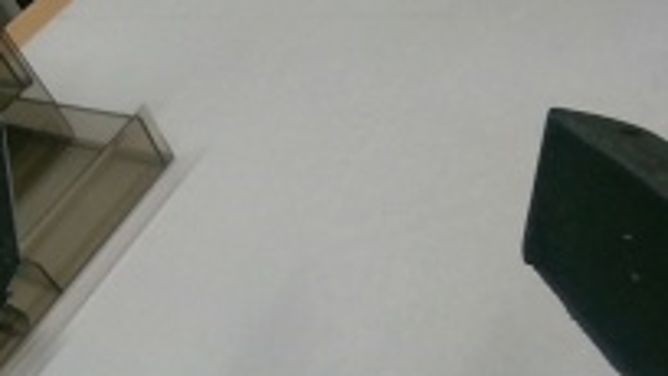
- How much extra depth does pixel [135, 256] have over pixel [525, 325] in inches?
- about 2.6 in
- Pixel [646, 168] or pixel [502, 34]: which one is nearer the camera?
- pixel [646, 168]
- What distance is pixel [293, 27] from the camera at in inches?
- about 14.3 in
